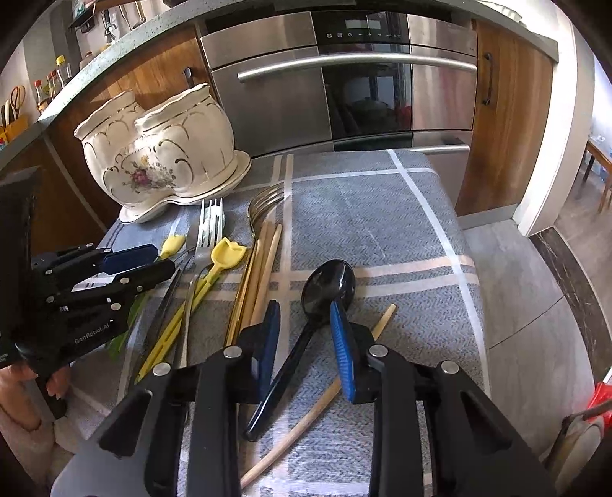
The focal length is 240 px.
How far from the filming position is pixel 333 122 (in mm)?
432

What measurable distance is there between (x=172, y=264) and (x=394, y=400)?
18.0 centimetres

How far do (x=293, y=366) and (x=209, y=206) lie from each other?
0.504ft

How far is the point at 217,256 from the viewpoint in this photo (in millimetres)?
177

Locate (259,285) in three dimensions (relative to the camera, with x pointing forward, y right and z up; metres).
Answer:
(0.158, -0.030, -0.024)

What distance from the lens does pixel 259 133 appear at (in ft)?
1.41

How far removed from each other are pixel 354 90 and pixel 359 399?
491mm

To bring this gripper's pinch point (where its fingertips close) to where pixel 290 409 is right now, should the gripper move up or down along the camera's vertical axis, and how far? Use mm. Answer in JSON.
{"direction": "down", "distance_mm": 47}

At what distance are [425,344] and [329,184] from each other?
0.16 meters

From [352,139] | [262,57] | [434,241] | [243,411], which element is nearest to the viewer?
[243,411]

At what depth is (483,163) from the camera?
20.53 inches

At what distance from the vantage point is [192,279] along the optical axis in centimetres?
16.2

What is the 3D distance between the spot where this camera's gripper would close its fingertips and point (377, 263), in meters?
0.06

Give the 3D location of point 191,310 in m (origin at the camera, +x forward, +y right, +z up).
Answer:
(0.148, -0.079, -0.042)

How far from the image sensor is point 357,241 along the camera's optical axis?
0.550 feet

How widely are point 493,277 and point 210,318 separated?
873 millimetres

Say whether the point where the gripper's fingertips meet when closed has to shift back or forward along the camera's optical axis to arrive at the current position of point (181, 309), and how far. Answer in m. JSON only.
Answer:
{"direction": "forward", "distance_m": 0.020}

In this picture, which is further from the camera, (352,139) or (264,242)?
(352,139)

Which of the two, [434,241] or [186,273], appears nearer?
[434,241]

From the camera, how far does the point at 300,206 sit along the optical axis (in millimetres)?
205

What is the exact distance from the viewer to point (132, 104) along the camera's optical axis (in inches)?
6.28

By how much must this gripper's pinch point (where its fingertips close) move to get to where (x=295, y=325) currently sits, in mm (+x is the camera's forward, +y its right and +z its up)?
(6, -6, -8)

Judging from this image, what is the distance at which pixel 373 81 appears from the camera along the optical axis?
1.198 feet

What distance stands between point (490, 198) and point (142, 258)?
0.96 metres

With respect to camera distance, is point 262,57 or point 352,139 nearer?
point 262,57

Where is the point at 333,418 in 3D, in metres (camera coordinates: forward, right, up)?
(0.096, 0.015, -0.085)

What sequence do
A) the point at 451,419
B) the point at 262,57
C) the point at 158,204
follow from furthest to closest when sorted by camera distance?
the point at 262,57
the point at 158,204
the point at 451,419
